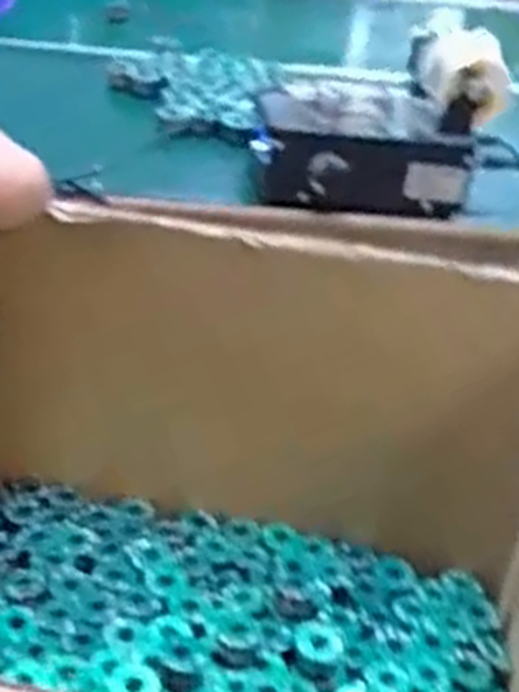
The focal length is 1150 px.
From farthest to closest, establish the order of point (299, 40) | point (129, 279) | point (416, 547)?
1. point (299, 40)
2. point (416, 547)
3. point (129, 279)

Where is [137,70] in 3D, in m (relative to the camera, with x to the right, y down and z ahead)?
(-0.133, -0.300, 1.221)

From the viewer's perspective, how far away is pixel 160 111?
1116mm

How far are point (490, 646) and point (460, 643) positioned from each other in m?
0.024

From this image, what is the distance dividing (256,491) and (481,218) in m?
0.310

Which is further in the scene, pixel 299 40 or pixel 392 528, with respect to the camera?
pixel 299 40

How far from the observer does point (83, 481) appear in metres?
0.969

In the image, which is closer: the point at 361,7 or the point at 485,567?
the point at 485,567

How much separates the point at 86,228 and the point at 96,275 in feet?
0.138

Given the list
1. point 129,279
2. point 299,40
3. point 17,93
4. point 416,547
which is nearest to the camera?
point 129,279

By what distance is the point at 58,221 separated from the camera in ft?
2.745

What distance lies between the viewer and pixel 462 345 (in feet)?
2.910

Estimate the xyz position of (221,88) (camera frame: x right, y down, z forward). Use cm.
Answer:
(-4.0, -27.7, 121.0)

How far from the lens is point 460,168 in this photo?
99.1cm

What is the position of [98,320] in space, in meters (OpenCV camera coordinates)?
(-0.126, -0.020, 0.893)

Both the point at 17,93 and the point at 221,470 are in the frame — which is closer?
the point at 221,470

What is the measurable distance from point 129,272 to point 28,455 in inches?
7.67

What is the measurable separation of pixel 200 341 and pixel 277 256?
103 mm

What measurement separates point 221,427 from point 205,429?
0.54 inches

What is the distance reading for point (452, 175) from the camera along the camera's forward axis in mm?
996

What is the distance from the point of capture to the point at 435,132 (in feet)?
3.276

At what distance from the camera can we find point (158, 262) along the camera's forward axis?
86.0cm

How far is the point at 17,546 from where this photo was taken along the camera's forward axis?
2.941 ft
